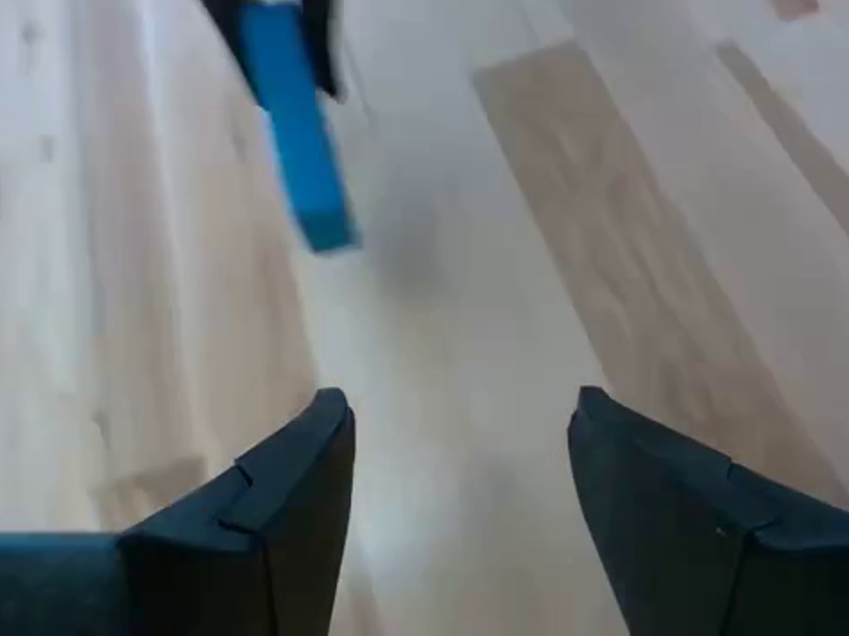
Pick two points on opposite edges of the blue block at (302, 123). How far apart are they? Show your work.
Real size ≈ 1.3 cm
Opposite edges: (273, 130), (324, 118)
Apparent size = √((324 - 273)² + (130 - 118)²) = 52 px
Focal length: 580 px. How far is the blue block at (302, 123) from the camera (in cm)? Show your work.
Distance = focal length · real size / apparent size = 580 · 1.3 / 52 = 14.5 cm
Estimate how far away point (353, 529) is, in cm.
17.3
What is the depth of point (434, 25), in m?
0.246
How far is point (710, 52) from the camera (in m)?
0.220
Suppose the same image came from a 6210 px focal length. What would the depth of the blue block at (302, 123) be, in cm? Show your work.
Distance = focal length · real size / apparent size = 6210 · 1.3 / 52 = 155.2 cm
